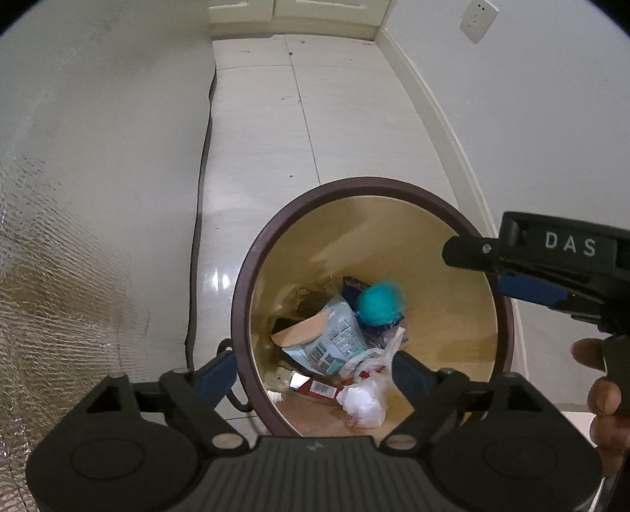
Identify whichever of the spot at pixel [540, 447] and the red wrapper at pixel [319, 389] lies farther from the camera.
The more distant is the red wrapper at pixel [319, 389].
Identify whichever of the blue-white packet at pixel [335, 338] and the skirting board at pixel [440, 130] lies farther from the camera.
The more distant is the skirting board.
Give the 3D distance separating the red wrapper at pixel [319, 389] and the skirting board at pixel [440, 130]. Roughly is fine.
Approximately 61 centimeters.
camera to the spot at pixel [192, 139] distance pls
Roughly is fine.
The camera is 40 centimeters from the spot at pixel [192, 139].
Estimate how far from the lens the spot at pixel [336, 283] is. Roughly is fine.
Estimated at 44 centimeters.
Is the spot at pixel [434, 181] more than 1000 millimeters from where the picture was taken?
No
